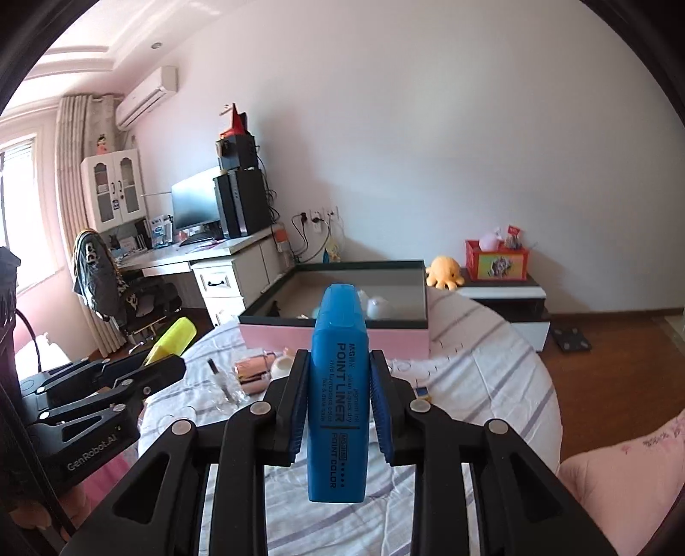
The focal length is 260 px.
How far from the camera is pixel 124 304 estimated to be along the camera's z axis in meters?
1.35

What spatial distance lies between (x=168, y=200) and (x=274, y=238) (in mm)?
1208

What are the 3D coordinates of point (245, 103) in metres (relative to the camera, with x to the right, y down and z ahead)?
(-0.605, -1.257, 1.336)

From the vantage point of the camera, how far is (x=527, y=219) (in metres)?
1.18

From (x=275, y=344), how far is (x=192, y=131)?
2.00 m

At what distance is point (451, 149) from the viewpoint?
1172mm

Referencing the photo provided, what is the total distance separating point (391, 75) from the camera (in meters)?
1.07

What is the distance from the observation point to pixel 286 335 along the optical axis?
1.222 ft

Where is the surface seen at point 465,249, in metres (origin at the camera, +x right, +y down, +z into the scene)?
(0.734, -0.250, 1.374)

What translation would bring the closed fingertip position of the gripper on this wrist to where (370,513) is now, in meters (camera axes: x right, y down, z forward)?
(0.025, 0.139, 0.025)

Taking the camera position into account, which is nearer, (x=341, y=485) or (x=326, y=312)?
(x=341, y=485)

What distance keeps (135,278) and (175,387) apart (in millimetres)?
1781

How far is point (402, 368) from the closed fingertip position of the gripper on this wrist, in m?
0.21

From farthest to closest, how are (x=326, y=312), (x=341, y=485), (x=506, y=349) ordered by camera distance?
(x=506, y=349)
(x=326, y=312)
(x=341, y=485)

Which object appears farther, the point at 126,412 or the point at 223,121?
the point at 223,121

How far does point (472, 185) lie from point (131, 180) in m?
2.74

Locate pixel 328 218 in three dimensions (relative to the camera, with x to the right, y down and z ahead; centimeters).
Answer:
(-5.5, -44.3, 153.0)

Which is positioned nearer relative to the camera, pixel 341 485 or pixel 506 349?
pixel 341 485

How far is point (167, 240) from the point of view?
1.90m

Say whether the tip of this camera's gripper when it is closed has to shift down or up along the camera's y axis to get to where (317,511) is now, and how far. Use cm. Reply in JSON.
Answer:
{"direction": "down", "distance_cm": 14.3}

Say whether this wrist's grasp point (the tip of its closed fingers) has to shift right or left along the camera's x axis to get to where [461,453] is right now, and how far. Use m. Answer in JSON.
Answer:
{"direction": "right", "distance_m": 0.035}

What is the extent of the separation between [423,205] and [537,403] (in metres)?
1.31

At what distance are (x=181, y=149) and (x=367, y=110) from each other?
1461 mm

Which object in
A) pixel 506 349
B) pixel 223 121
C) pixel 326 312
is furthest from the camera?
pixel 223 121

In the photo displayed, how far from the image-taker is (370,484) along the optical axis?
182 mm

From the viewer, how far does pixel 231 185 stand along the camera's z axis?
4.084ft

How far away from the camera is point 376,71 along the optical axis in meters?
1.08
